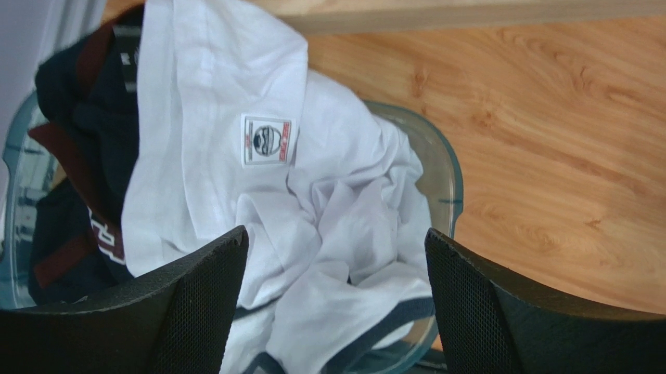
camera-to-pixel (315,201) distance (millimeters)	278
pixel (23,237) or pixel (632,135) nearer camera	pixel (23,237)
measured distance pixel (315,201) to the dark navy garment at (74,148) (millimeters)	171
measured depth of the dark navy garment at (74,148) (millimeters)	224
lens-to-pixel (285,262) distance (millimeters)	239
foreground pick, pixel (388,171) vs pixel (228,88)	pixel (228,88)
